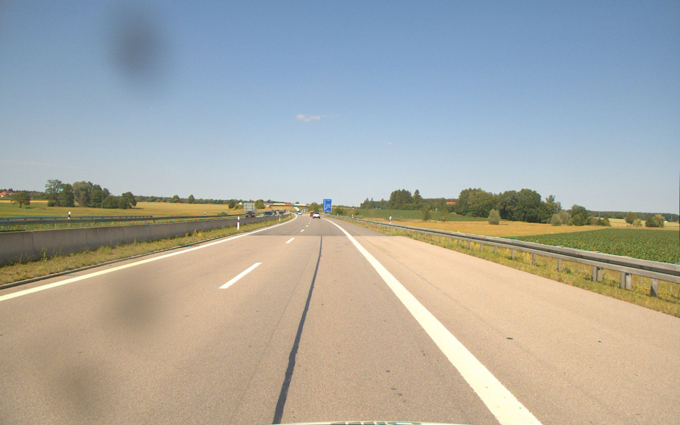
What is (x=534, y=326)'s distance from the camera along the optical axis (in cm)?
804

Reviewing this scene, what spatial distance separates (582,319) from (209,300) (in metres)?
6.20

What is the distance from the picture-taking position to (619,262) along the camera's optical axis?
12.1 metres

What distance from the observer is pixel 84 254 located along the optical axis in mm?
18162

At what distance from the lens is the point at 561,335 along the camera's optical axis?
24.3ft

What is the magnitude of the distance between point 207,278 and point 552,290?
25.5ft

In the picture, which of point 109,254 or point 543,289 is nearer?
point 543,289

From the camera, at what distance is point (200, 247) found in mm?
25933

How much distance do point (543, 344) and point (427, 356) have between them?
1.66 meters

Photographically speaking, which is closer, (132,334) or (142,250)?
(132,334)

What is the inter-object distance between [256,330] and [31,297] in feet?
17.8

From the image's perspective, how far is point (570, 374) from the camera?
5.63 meters

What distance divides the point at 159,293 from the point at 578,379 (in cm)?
807

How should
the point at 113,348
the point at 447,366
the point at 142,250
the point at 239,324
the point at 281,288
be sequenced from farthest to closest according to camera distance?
1. the point at 142,250
2. the point at 281,288
3. the point at 239,324
4. the point at 113,348
5. the point at 447,366

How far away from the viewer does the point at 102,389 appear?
5.06 meters

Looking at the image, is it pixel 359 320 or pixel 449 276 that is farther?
pixel 449 276

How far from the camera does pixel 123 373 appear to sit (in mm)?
5480

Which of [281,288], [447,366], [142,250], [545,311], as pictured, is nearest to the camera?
[447,366]

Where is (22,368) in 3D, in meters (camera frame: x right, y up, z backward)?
(-3.19, -1.50, -5.63)

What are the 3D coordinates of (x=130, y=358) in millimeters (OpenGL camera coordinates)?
(-2278, -1506, -6061)

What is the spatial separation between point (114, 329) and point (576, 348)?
19.2 ft

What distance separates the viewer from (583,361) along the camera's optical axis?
6.10 m

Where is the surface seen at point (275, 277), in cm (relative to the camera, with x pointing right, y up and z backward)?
(-173, -160, -1413)
